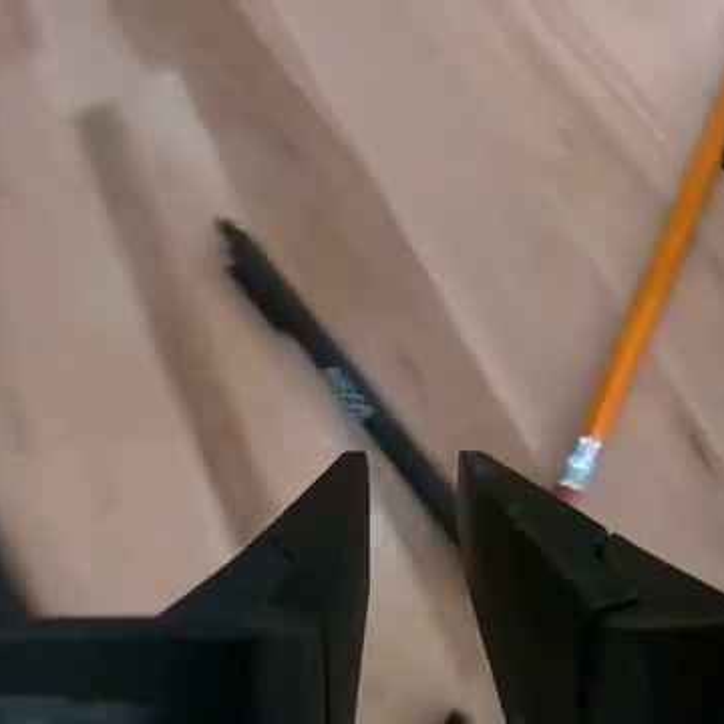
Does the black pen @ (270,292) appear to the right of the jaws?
no

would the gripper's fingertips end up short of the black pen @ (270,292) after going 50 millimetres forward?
yes

